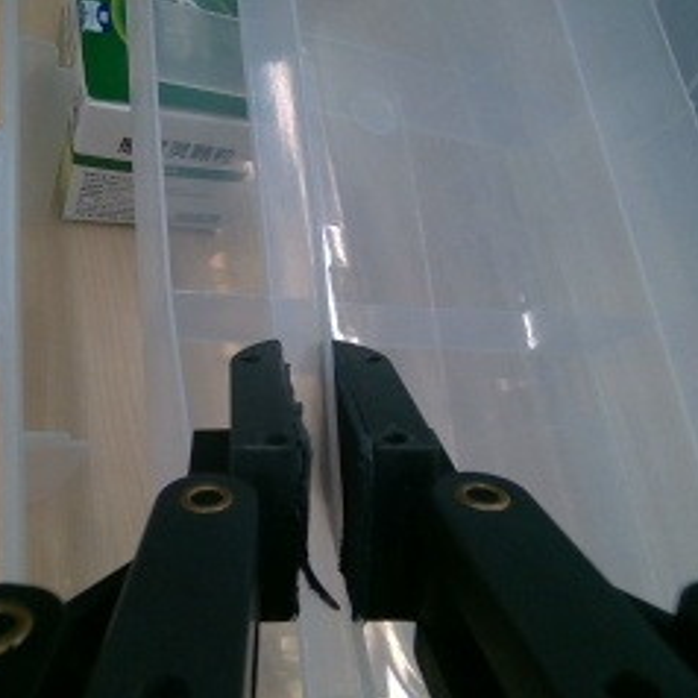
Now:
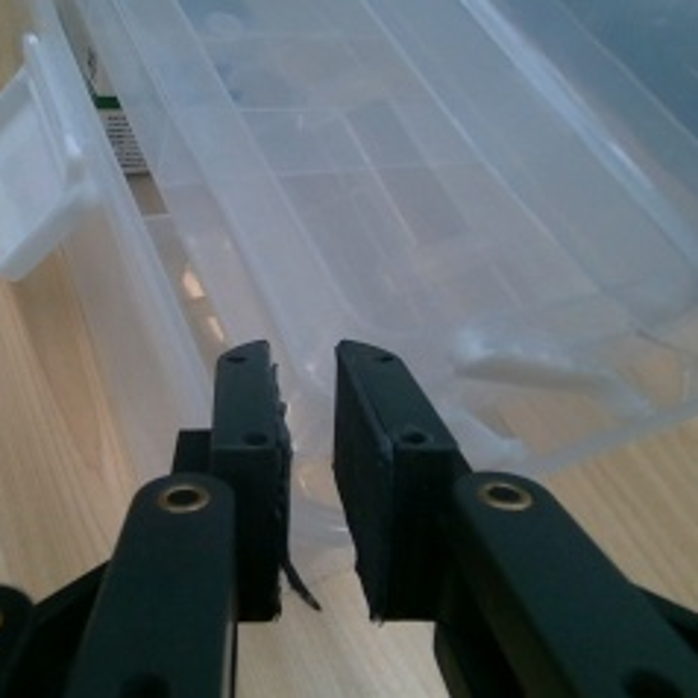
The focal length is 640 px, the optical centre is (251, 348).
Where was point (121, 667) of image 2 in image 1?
on the gripper
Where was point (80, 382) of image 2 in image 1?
out of view
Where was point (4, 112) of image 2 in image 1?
out of view
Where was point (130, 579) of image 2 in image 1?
on the gripper
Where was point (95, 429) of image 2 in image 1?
out of view
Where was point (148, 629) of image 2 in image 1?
on the gripper
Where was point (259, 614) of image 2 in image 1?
on the gripper
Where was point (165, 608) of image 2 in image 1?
on the gripper
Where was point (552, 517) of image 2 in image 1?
on the gripper
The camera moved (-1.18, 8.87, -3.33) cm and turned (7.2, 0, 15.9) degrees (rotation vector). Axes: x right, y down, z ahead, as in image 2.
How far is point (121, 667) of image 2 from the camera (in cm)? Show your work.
Same point in image 1: it moves with the camera, so can't triangulate
Depth ≈ 4.9 cm
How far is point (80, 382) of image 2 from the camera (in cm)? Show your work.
Same point in image 1: out of view, so can't triangulate
Depth ≈ 25.8 cm
